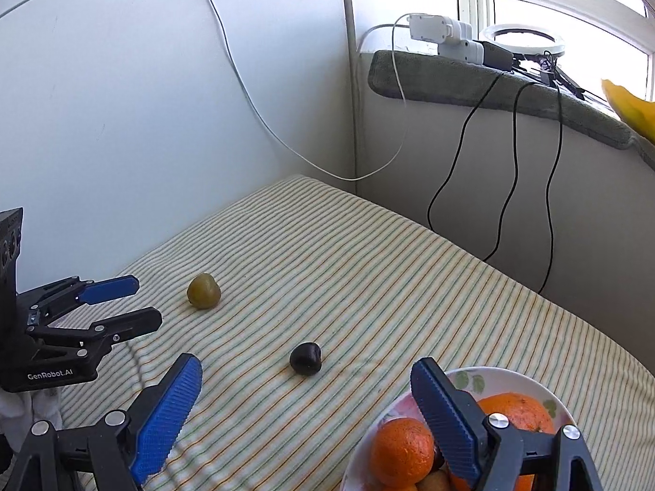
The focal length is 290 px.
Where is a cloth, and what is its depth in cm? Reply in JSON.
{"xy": [308, 261], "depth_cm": 30.7}
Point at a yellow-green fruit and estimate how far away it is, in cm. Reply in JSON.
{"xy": [203, 291], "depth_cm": 26.6}
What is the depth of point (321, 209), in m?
0.373
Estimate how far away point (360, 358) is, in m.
0.224
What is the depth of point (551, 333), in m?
0.202
